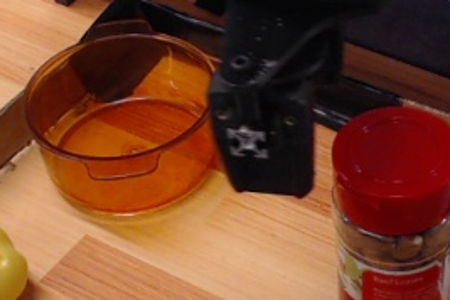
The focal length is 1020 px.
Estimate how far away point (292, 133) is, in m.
0.294
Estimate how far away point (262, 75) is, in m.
0.271
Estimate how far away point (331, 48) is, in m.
0.357
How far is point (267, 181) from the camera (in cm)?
32.4
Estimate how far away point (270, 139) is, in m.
0.293
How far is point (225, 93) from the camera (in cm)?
28.8
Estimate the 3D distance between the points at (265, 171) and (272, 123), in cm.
3.1
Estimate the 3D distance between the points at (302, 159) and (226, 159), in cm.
2.3
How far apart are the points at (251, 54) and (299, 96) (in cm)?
1.9
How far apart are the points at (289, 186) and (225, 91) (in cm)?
4.7
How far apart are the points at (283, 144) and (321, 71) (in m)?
0.075
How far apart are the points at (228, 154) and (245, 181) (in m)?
0.020
